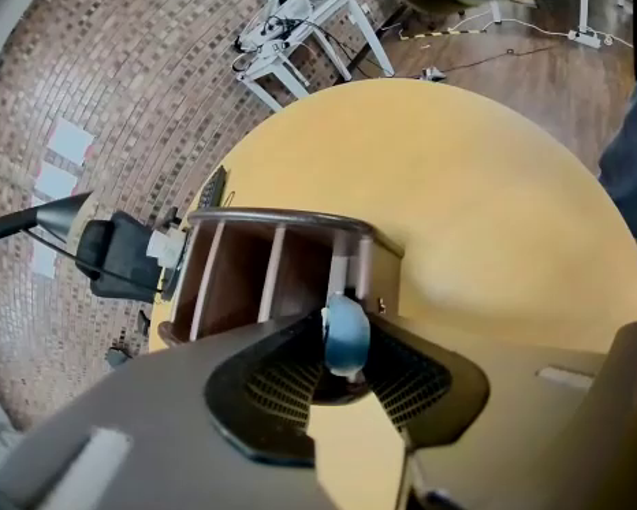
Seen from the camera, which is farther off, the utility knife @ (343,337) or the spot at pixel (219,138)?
The spot at pixel (219,138).
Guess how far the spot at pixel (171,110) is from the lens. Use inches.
40.7 in.
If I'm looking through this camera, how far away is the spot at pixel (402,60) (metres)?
1.178 m.
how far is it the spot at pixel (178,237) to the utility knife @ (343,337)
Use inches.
23.8 in.
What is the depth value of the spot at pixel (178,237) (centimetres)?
52.8 cm.
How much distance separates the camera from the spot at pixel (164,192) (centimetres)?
131.1 cm.
